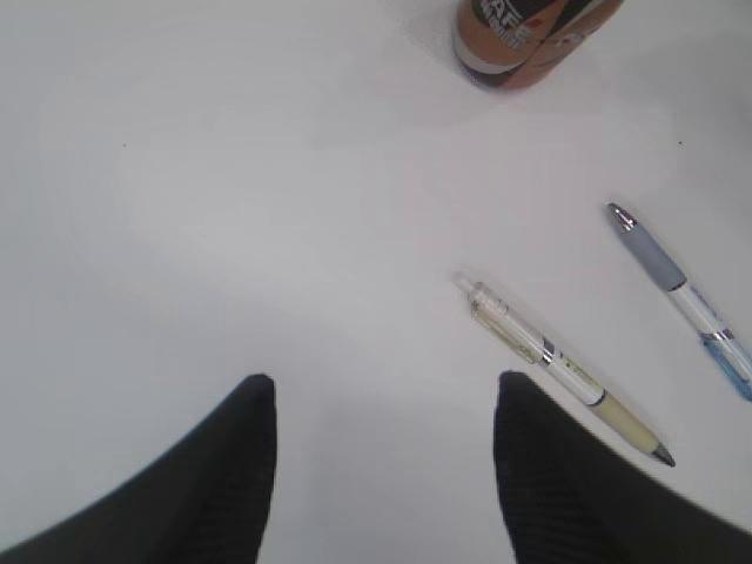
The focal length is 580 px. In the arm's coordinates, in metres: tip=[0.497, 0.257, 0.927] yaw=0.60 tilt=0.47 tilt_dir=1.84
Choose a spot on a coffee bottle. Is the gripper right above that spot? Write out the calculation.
Coffee bottle: pixel (510, 41)
Going straight down, the gripper lands at: (326, 353)
Gap right in the picture ≈ 0.073 m
Gap up in the picture ≈ 0.138 m
Picture right, in the arm's axes = (cos(yaw), sin(yaw)) = (cos(0.60), sin(0.60)) = (0.825, 0.565)
Picture up, in the arm's axes = (-sin(yaw), cos(yaw)) = (-0.565, 0.825)
Move = gap right × picture right + gap up × picture up = 0.073 × (0.825, 0.565) + 0.138 × (-0.565, 0.825) = (-0.018, 0.155) m
Goal = tip + move = (0.497, 0.257) + (-0.018, 0.155) = (0.479, 0.412) m
Length of the move = √((-0.018)² + 0.155²) = 0.156 m
Lined up (within 0.02 m)? 0.156 ≥ 0.02, so no
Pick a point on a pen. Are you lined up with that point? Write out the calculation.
Pen: pixel (495, 314)
Going straight down, the gripper lands at: (326, 353)
Gap right in the picture ≈ 0.083 m
Gap up in the picture ≈ 0.020 m
Picture right, in the arm's axes = (cos(yaw), sin(yaw)) = (cos(0.60), sin(0.60)) = (0.825, 0.565)
Picture up, in the arm's axes = (-sin(yaw), cos(yaw)) = (-0.565, 0.825)
Move = gap right × picture right + gap up × picture up = 0.083 × (0.825, 0.565) + 0.020 × (-0.565, 0.825) = (0.057, 0.063) m
Goal = tip + move = (0.497, 0.257) + (0.057, 0.063) = (0.554, 0.320) m
Length of the move = √(0.057² + 0.063²) = 0.085 m
Lined up (within 0.02 m)? 0.085 ≥ 0.02, so no
